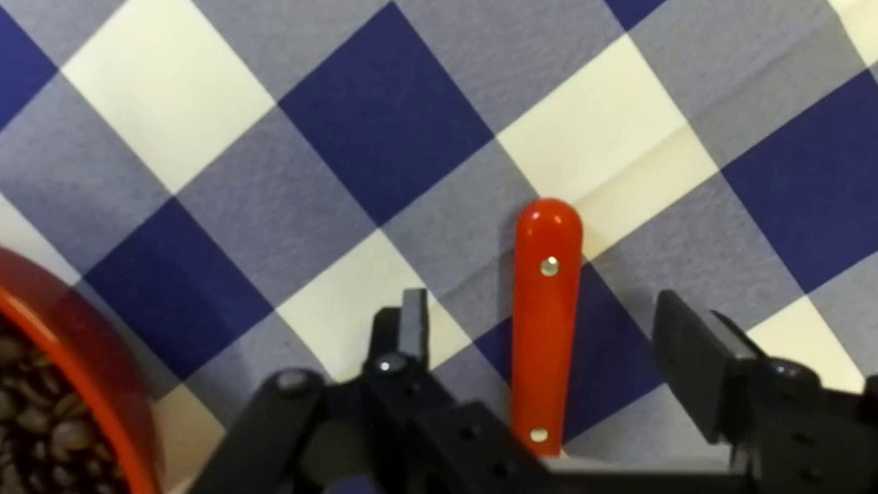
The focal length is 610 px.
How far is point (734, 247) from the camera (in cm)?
17.2
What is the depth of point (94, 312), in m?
0.168
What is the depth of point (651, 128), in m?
0.164
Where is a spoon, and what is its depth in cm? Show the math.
Location: (550, 232)
Edges: (512, 326), (575, 328)
Apparent size = sqrt((575 - 512)^2 + (328 - 326)^2) = 63 px
Real size ≈ 1.8 cm
Distance = focal length * real size / apparent size = 610 * 1.8 / 63 = 17.4 cm
